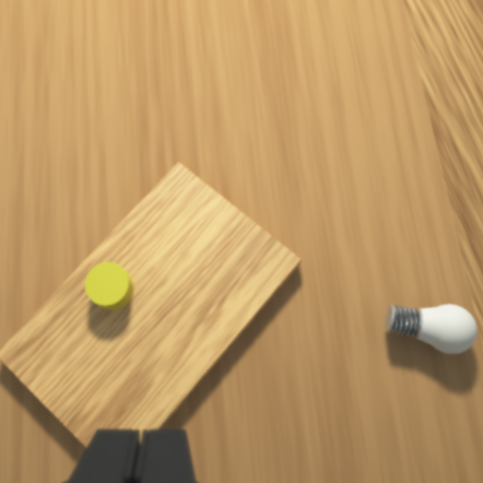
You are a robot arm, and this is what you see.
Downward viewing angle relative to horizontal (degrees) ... 74
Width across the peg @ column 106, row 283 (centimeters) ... 2.1
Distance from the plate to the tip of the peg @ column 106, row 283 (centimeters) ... 1.4
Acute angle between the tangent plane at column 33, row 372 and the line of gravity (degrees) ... 90
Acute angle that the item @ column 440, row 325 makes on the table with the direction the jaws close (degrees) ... 10
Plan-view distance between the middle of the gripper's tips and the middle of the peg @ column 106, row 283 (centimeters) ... 8.1
